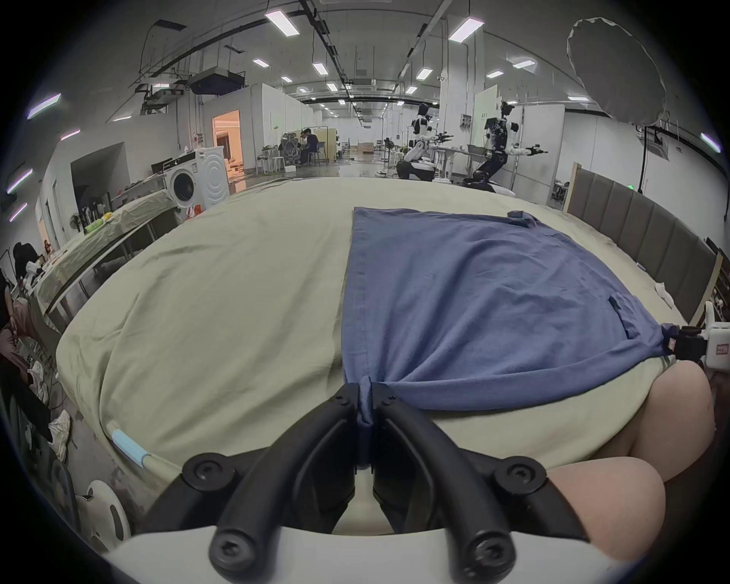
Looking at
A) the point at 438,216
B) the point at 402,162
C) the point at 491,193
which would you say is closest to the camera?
the point at 438,216

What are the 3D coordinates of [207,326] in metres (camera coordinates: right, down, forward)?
(-0.159, 0.033, 0.180)

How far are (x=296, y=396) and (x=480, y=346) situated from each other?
15.8cm

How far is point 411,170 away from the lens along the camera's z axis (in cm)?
357.2

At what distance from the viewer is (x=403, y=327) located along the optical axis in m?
0.190

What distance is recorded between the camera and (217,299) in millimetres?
214

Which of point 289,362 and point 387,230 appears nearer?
point 289,362

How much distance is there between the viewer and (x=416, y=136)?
10.689ft

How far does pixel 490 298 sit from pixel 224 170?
3.117 metres

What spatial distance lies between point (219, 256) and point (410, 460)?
370 millimetres

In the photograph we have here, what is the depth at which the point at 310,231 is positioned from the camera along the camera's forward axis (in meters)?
0.372

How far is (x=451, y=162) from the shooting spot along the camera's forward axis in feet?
11.174

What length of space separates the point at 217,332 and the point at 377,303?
0.161 meters

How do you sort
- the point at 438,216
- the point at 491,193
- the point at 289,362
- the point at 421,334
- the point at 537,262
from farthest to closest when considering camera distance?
the point at 491,193 → the point at 438,216 → the point at 537,262 → the point at 421,334 → the point at 289,362

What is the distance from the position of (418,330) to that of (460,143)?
6.628 meters

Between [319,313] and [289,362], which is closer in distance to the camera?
[289,362]

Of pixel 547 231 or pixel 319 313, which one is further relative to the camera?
pixel 547 231

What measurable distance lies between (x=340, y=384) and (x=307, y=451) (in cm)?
8.6

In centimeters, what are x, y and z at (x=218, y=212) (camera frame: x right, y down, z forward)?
(-47.1, -25.9, 56.3)

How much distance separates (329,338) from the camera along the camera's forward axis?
17.9 centimetres

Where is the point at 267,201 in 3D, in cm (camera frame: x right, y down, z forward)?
(-30.7, -28.9, 60.0)

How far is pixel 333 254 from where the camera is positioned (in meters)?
0.303

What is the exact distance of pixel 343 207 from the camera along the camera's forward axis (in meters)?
0.505
